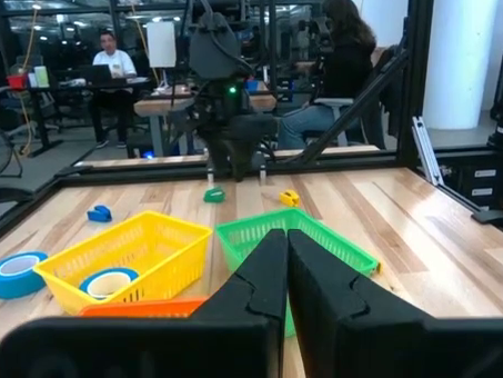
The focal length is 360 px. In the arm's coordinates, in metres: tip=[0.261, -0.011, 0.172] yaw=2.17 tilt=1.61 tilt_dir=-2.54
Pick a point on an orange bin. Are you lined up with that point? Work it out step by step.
Orange bin: pixel (164, 306)
Where the gripper would land if lowered vertically: below the picture
Gap right in the picture: about -0.090 m
Gap up in the picture: about 0.147 m
Picture right, in the arm's axes = (cos(yaw), sin(yaw)) = (cos(2.17), sin(2.17)) = (-0.564, 0.826)
Picture up, in the arm's axes = (-sin(yaw), cos(yaw)) = (-0.826, -0.564)
Move = gap right * picture right + gap up * picture up = -0.090 * (-0.564, 0.826) + 0.147 * (-0.826, -0.564) = (-0.071, -0.157) m
Target = tip + move = (0.261, -0.011) + (-0.071, -0.157) = (0.190, -0.168) m
Distance to move = sqrt((-0.071)^2 + (-0.157)^2) = 0.172 m
Lined up (within 0.02 m)? 0.172 >= 0.02, so no
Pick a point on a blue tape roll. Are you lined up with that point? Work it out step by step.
Blue tape roll: pixel (16, 282)
Where the gripper would land if lowered vertically: below the picture
Gap right in the picture: about -0.282 m
Gap up in the picture: about 0.240 m
Picture right, in the arm's axes = (cos(yaw), sin(yaw)) = (cos(2.17), sin(2.17)) = (-0.564, 0.826)
Picture up, in the arm's axes = (-sin(yaw), cos(yaw)) = (-0.826, -0.564)
Move = gap right * picture right + gap up * picture up = -0.282 * (-0.564, 0.826) + 0.240 * (-0.826, -0.564) = (-0.039, -0.368) m
Target = tip + move = (0.261, -0.011) + (-0.039, -0.368) = (0.222, -0.379) m
Distance to move = sqrt((-0.039)^2 + (-0.368)^2) = 0.370 m
Lined up (within 0.02 m)? 0.370 >= 0.02, so no
